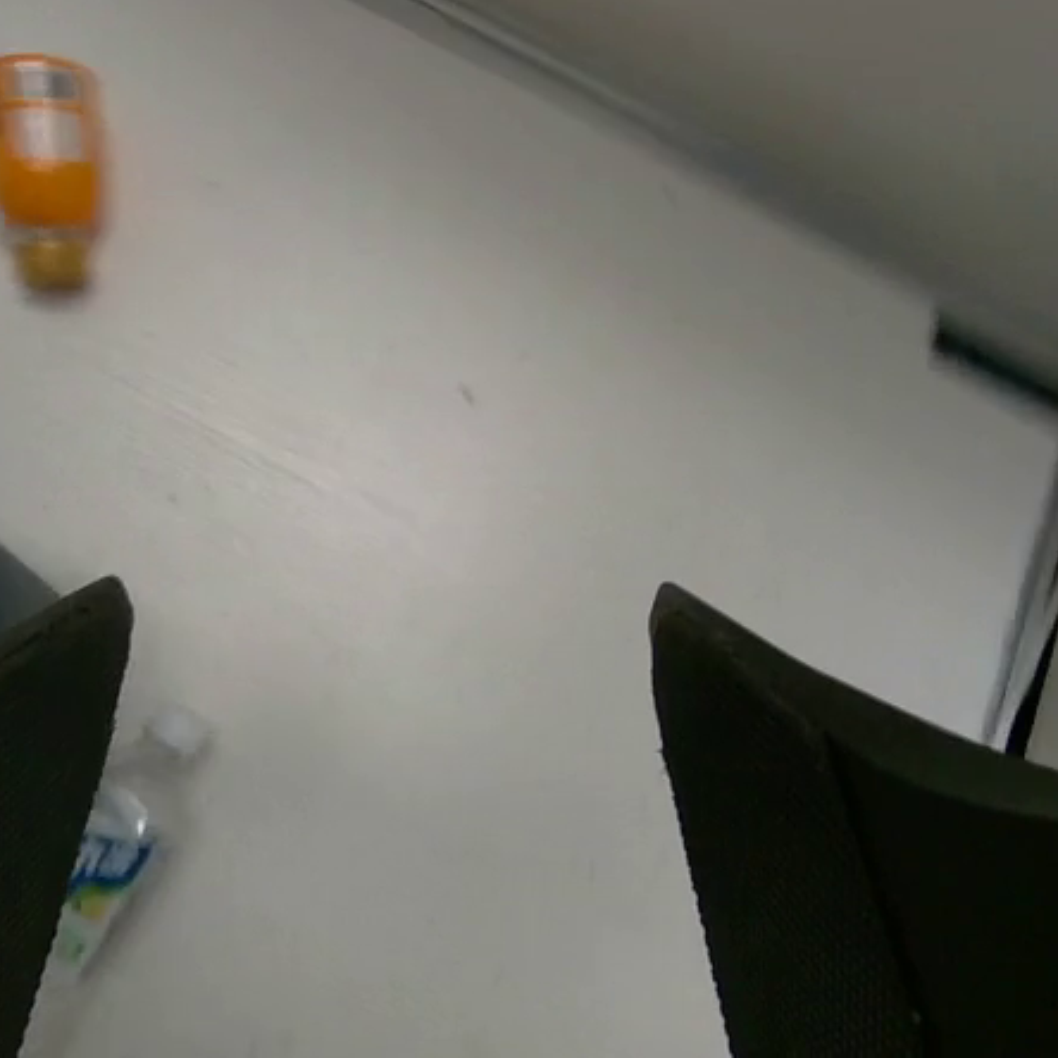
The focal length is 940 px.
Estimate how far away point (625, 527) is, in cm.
58.0
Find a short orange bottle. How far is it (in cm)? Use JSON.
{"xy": [39, 98], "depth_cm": 49.8}
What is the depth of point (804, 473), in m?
0.609
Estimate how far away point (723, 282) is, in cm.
62.8
